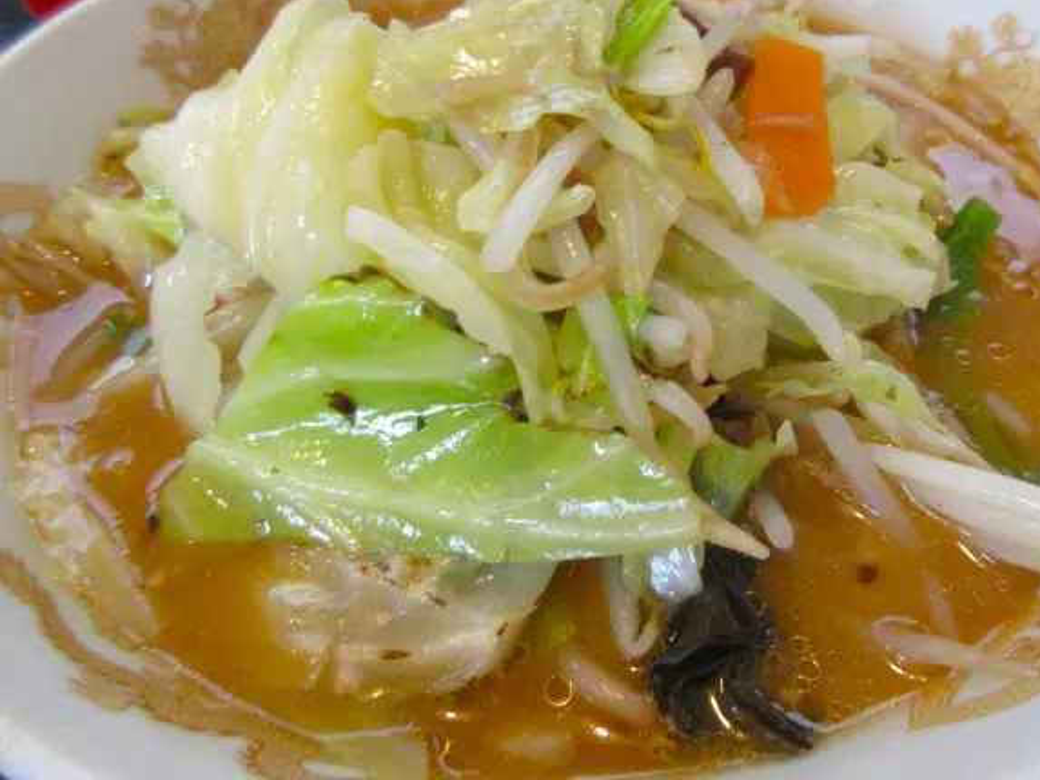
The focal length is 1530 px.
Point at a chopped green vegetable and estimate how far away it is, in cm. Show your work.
Position in the image: (409, 448)
Opposite edges: (224, 416), (692, 503)
Apparent size = √((692 - 224)² + (503 - 416)²) = 476 px
Actual size ≈ 7.0 cm
Distance from the camera = focal length × actual size / apparent size = 1530 × 7.0 / 476 = 22.5 cm
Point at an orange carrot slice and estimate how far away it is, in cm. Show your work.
Position in the image: (790, 126)
Opposite edges: (781, 39), (801, 213)
Apparent size = √((801 - 781)² + (213 - 39)²) = 175 px
Actual size ≈ 2.9 cm
Distance from the camera = focal length × actual size / apparent size = 1530 × 2.9 / 175 = 25.4 cm
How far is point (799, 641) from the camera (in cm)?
23.6
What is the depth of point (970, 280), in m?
0.285
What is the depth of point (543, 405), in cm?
22.7
